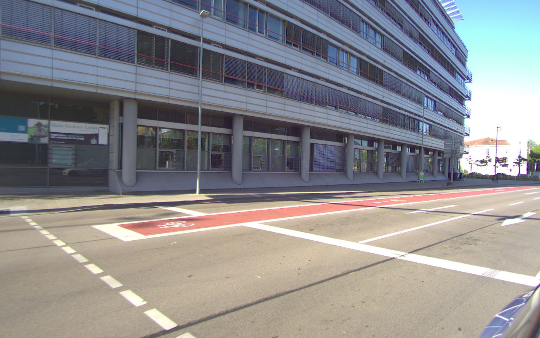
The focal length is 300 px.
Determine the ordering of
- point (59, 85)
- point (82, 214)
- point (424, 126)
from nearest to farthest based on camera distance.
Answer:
point (82, 214) < point (59, 85) < point (424, 126)

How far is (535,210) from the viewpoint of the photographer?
1193cm

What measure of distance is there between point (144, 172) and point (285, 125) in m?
10.2

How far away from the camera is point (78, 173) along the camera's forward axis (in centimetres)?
1394

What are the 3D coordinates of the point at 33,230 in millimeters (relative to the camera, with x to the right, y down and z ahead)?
(-5384, 1348, 6695)

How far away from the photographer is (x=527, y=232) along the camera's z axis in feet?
24.6

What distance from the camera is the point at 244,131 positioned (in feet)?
60.4

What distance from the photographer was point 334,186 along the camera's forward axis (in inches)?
911

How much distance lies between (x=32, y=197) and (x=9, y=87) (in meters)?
4.70

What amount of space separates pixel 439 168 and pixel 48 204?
45233mm

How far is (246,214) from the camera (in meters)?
9.62

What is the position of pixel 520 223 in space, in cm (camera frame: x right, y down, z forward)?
(726, 153, 874)

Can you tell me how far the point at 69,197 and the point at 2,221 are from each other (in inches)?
160

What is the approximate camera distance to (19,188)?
12.8 meters

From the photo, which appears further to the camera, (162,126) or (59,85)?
(162,126)

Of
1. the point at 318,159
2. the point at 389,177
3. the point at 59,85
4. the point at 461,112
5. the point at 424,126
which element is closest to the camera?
the point at 59,85

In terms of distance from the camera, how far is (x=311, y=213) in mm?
10068

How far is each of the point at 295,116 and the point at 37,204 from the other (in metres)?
14.3

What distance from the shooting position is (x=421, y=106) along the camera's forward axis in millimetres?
35471

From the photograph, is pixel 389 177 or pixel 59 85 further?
pixel 389 177

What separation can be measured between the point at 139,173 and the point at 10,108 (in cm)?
578

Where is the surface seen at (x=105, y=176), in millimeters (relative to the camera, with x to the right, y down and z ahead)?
(-8079, 351, 14505)

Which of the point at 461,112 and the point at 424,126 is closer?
the point at 424,126
